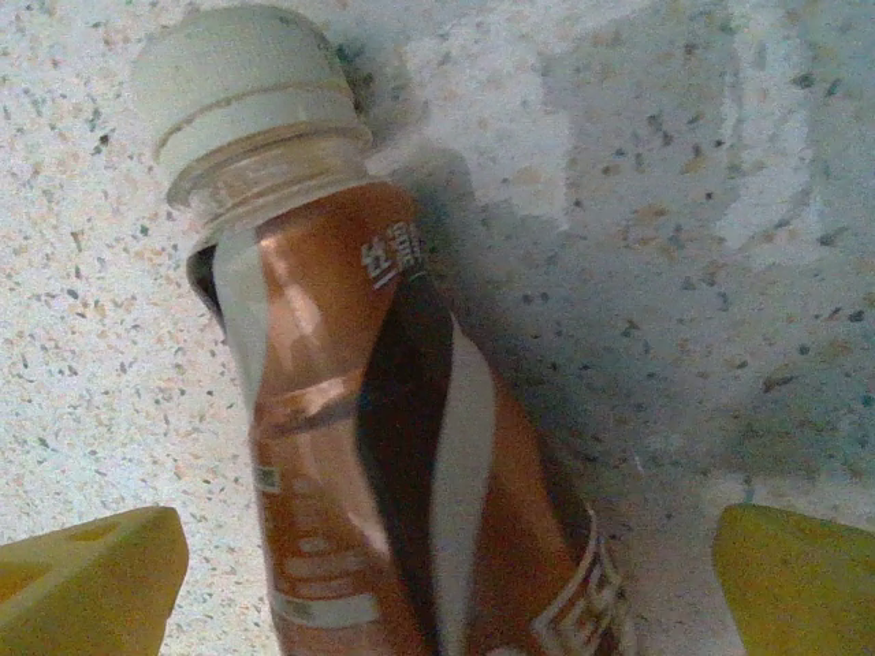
If a pointer moved straight across the picture from right to left, would it pass the bottle at <417, 540> before the white cap at <235, 74>?
Answer:
Yes
If a tracker's offset is estimated x minus true x (rightward positive), and it put the estimate on the white cap at <235, 74> when the truth was the bottle at <417, 540>, is the offset positive or negative?
Answer:
Negative
With image rows numbered from the top starting at zero, is the row number of the white cap at <235, 74> smaller than that of the bottle at <417, 540>?
Answer:
Yes
